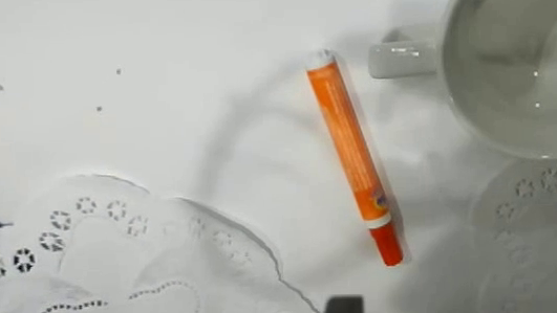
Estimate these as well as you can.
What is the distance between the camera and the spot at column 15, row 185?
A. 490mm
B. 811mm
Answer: A
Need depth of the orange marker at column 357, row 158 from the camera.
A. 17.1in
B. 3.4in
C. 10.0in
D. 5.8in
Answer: A
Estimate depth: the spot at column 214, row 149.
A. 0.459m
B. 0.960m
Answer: A
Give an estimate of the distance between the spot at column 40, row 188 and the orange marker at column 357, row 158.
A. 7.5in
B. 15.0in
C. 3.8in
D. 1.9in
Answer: A
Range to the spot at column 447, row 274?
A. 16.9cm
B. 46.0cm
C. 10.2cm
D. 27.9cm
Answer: B
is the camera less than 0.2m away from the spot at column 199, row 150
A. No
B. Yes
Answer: A
